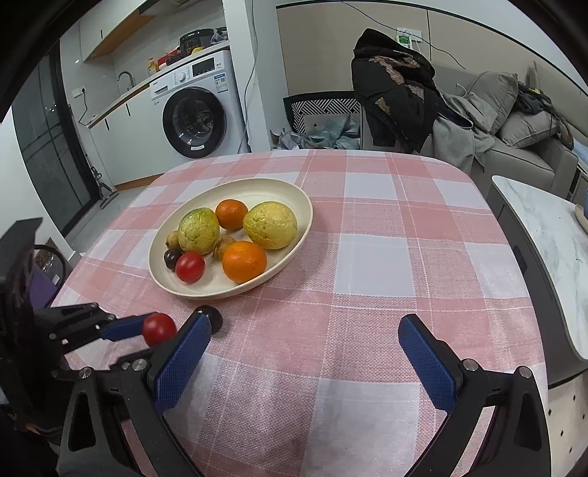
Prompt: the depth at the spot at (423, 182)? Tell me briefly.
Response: Depth: 0.299 m.

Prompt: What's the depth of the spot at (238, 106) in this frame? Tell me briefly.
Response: About 1.087 m from the camera.

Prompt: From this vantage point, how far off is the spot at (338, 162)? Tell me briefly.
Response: About 0.374 m.

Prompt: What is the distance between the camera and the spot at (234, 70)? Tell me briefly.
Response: Around 0.939 m.

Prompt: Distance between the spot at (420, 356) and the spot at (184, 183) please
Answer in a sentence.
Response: It comes to 0.471 m.

